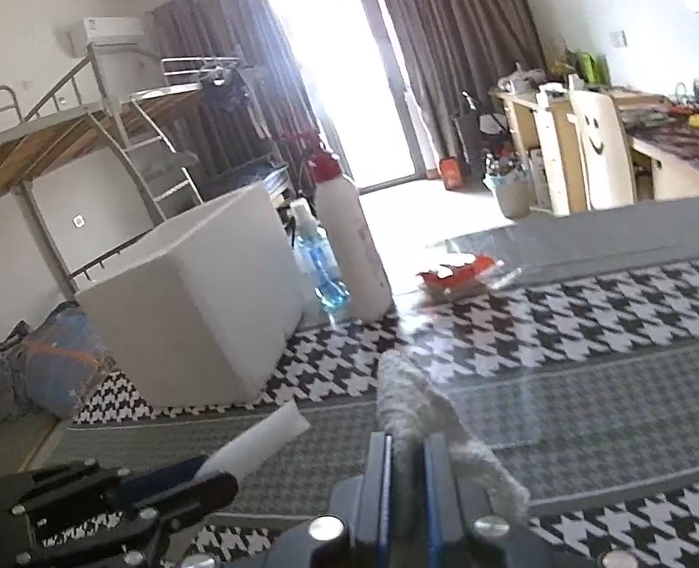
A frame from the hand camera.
Query: What depth does the camera see the surface at (411, 346) at, in m?
Result: 0.37
Query: How far into the scene is the surface at (441, 188), counting from the camera, in m?
Result: 3.43
Query: What is the distance between the camera and the surface at (670, 436), in m?
Result: 0.18
